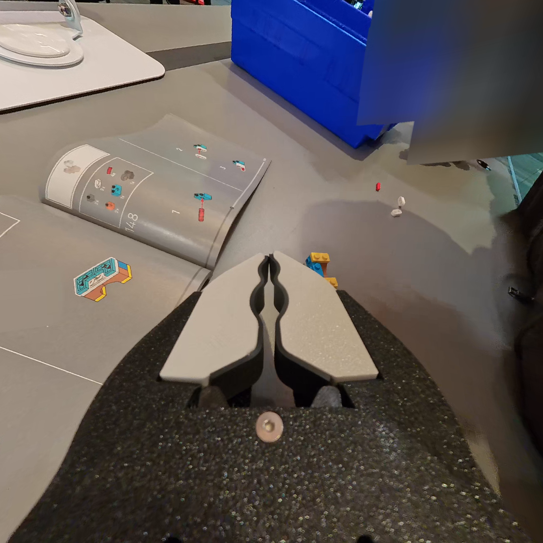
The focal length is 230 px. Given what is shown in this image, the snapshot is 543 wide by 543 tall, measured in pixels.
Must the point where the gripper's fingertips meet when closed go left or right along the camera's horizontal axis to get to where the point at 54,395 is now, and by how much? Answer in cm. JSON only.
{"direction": "left", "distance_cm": 10.4}

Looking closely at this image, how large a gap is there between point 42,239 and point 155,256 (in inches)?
2.27

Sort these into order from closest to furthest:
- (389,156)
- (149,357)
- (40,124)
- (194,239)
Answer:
1. (149,357)
2. (194,239)
3. (40,124)
4. (389,156)

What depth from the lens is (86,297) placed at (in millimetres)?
124

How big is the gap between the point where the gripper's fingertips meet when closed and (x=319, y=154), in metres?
0.239

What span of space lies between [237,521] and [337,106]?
0.416 metres

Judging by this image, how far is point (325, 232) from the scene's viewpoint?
23.8 cm

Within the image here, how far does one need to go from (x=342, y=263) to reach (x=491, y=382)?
0.165 meters

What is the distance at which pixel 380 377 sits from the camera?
0.064 m

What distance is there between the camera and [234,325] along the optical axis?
8.0cm

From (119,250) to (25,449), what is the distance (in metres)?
0.102

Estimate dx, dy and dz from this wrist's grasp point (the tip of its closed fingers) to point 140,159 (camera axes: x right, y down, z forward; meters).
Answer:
(-0.104, -0.081, 0.038)

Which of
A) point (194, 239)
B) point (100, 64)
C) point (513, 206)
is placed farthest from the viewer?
point (513, 206)

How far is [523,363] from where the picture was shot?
220 millimetres

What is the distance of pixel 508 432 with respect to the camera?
0.180 meters

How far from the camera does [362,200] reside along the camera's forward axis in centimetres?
28.8

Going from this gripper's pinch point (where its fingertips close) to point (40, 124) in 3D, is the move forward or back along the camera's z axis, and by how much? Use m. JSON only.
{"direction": "forward", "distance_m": 0.059}

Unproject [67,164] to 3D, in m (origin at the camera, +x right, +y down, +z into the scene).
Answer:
(-0.138, -0.073, 0.154)

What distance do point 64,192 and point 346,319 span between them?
0.639 feet

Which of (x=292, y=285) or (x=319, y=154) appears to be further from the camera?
(x=319, y=154)

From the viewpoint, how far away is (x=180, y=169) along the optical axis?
19.4 cm

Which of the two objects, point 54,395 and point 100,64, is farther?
point 100,64

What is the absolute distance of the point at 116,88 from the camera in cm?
26.1

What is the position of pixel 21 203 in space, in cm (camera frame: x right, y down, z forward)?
(-15.0, -4.1, 13.7)

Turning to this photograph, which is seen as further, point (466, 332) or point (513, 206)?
point (513, 206)

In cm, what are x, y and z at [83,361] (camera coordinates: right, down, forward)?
(-9.6, 4.6, 11.6)

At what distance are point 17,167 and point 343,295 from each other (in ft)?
0.838
